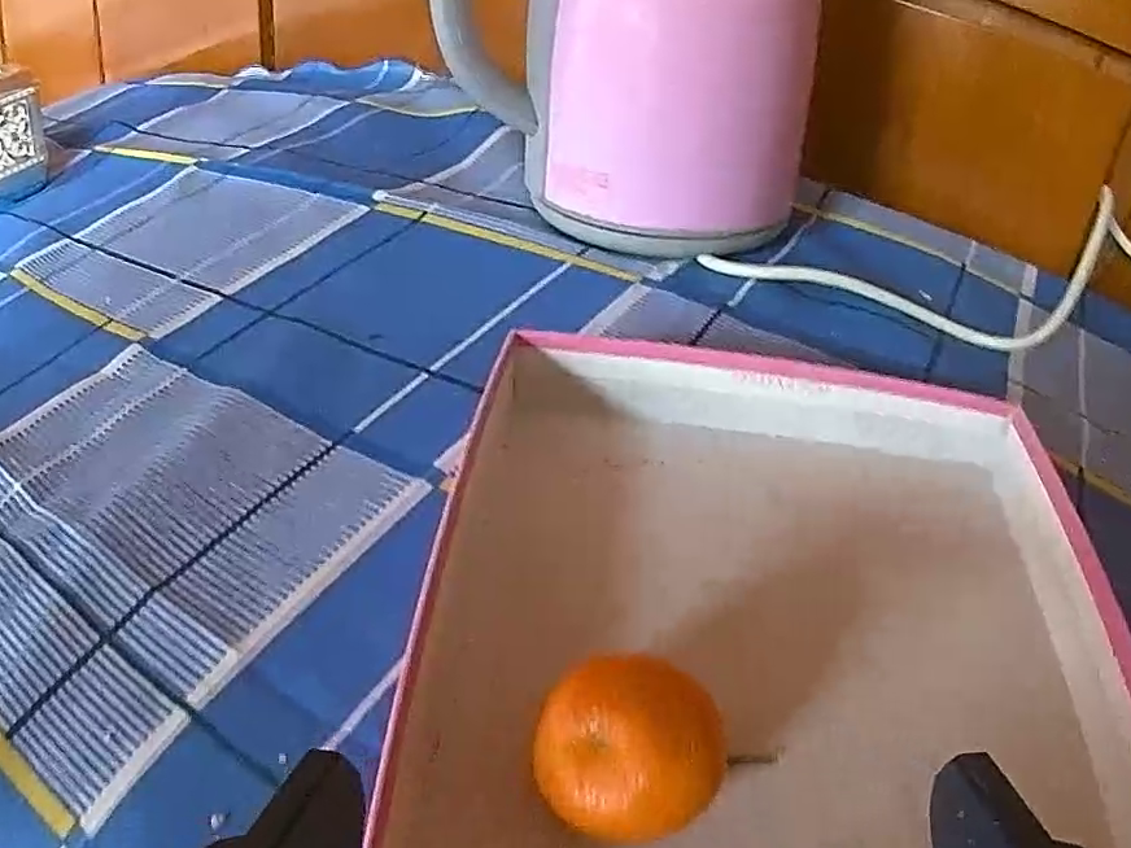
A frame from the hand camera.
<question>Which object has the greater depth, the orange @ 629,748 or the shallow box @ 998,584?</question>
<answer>shallow box</answer>
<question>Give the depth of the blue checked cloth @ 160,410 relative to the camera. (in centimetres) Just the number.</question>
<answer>26.4</answer>
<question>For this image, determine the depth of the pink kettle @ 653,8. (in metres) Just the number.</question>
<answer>0.295</answer>
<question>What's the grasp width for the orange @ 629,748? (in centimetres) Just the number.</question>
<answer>4.0</answer>
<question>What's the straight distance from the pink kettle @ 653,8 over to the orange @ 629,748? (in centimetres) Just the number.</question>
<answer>30.8</answer>
